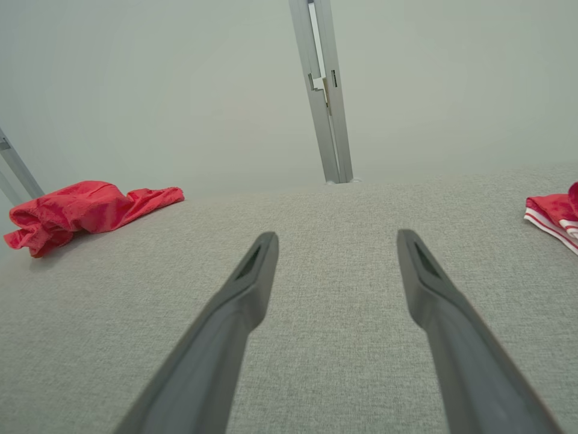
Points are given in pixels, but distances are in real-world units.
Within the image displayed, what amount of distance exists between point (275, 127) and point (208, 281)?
519mm

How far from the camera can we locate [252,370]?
217 mm

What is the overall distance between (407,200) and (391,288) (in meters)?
0.154

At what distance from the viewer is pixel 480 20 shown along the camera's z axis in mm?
515

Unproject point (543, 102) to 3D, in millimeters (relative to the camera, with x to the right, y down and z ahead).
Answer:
(532, -241, 550)

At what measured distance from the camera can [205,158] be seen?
844 mm

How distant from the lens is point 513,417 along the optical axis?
0.047 m

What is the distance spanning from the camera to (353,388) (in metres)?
0.186

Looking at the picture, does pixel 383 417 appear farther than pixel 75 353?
No

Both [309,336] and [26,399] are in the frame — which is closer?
[309,336]

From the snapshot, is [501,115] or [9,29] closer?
[501,115]

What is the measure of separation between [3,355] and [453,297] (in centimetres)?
40.6

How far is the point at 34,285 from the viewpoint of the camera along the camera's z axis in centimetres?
40.1

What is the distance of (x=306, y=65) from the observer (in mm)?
650

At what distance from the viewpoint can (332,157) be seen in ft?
2.450

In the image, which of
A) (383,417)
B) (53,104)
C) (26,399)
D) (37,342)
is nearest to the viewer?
(383,417)

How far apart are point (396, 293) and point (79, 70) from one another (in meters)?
0.935

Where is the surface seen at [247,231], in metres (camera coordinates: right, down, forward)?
(-0.051, 0.018, 0.377)

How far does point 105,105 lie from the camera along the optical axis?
0.829m

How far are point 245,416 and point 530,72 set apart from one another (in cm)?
74.3

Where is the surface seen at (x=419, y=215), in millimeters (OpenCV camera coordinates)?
(146, -2, 320)

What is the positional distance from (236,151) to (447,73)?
21.01 inches

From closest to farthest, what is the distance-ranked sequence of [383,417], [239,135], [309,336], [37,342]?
[383,417], [309,336], [37,342], [239,135]
